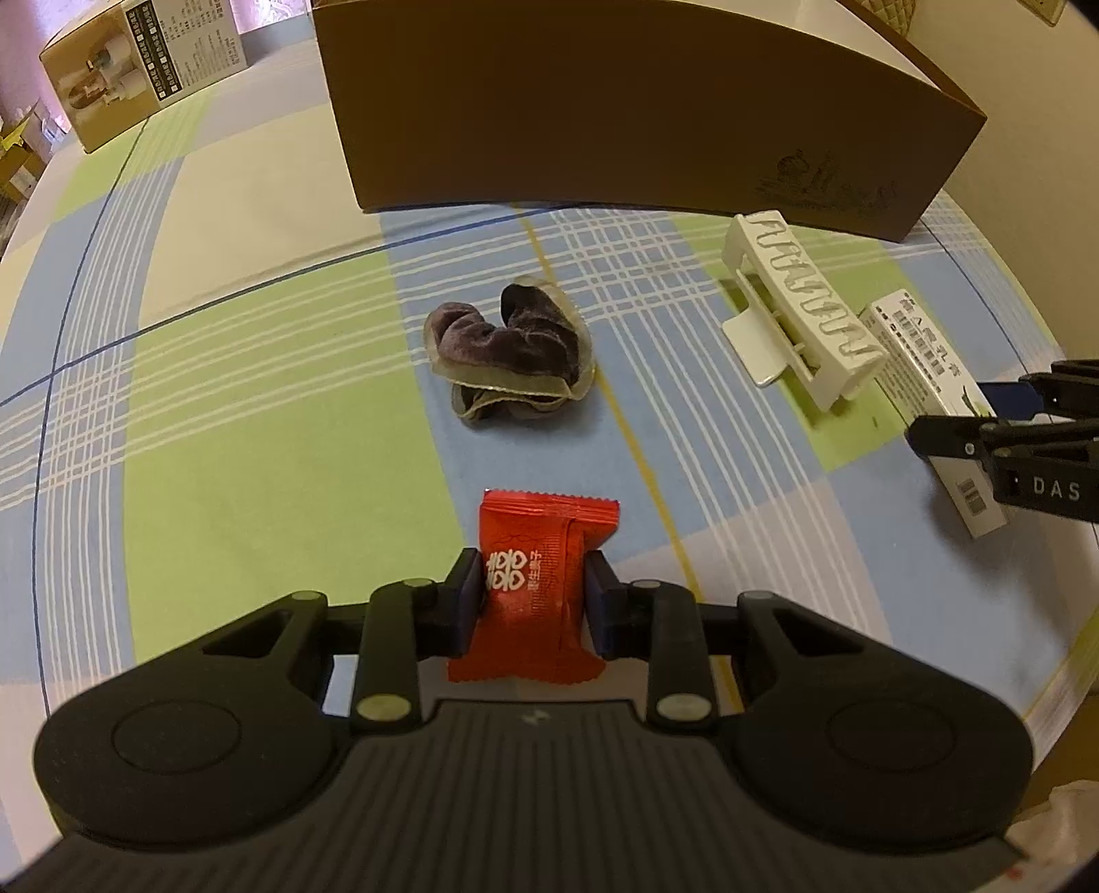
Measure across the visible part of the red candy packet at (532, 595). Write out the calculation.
Actual size ≈ 5.7 cm
Edge pixels: (524, 678), (543, 493)
Apparent size = √((543 - 524)² + (678 - 493)²) = 186 px
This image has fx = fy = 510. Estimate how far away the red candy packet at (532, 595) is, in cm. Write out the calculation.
Distance = focal length × actual size / apparent size = 510 × 5.7 / 186 = 15.6 cm
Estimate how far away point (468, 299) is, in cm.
22.2
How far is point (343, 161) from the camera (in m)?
0.263
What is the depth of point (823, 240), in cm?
25.4
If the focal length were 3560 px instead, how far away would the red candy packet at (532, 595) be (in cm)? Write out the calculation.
Distance = focal length × actual size / apparent size = 3560 × 5.7 / 186 = 109.1 cm
